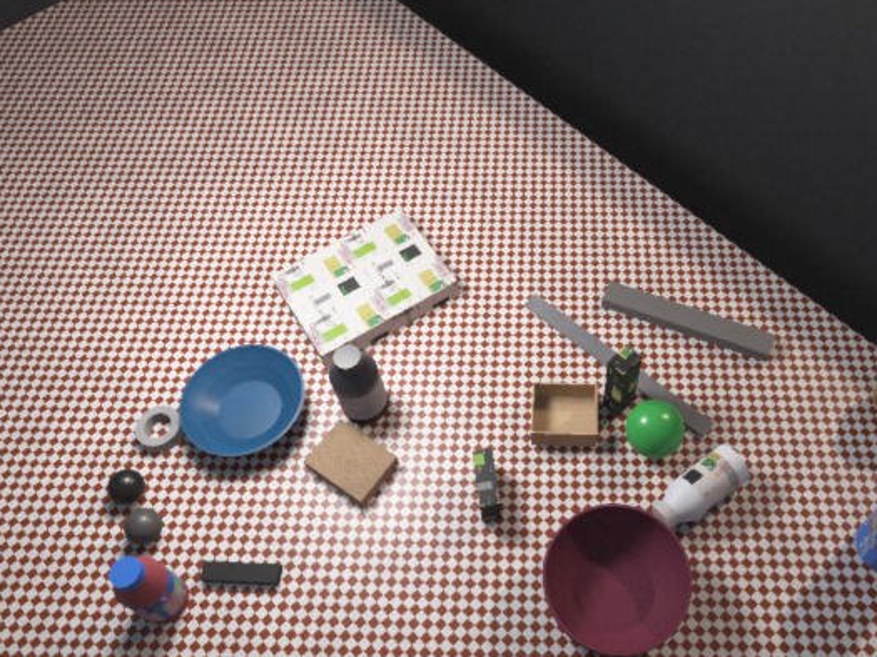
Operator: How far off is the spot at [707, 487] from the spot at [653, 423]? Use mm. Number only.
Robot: 88
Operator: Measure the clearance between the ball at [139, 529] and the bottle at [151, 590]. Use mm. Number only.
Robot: 38
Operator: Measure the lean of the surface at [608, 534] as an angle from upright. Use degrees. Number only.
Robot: 46
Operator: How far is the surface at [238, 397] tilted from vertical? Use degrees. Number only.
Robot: 89
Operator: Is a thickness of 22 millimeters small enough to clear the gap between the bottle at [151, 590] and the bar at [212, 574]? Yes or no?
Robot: No.
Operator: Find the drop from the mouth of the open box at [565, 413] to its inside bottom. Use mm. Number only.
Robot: 31
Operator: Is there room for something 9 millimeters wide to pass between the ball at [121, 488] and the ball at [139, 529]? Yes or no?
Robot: Yes.
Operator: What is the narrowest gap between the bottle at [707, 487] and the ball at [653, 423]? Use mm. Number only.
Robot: 25
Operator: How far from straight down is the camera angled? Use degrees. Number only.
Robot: 32
